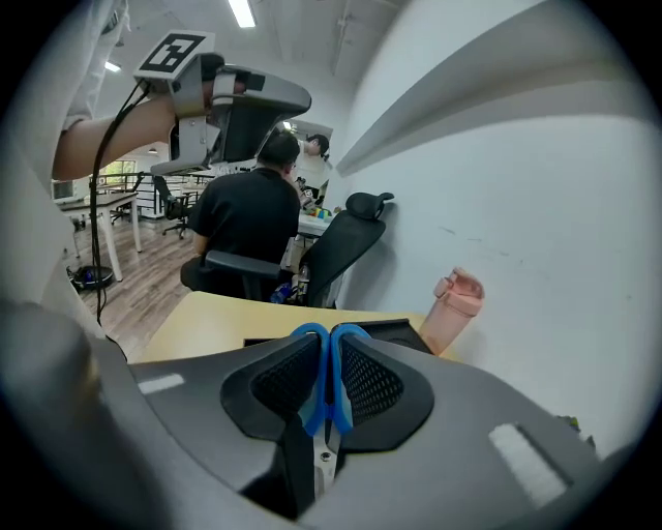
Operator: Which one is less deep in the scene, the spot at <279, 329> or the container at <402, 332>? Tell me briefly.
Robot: That's the container at <402, 332>.
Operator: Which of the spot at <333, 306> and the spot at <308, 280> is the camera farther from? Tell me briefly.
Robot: That would be the spot at <333, 306>.
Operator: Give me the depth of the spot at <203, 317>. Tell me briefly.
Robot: 22.3 centimeters, roughly.
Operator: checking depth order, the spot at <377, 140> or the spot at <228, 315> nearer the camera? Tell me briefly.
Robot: The spot at <228, 315> is nearer the lens.
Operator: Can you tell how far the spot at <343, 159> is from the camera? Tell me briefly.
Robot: The depth is 167.2 centimeters.
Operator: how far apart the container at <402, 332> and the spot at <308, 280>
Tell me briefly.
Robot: approx 61.0 centimeters
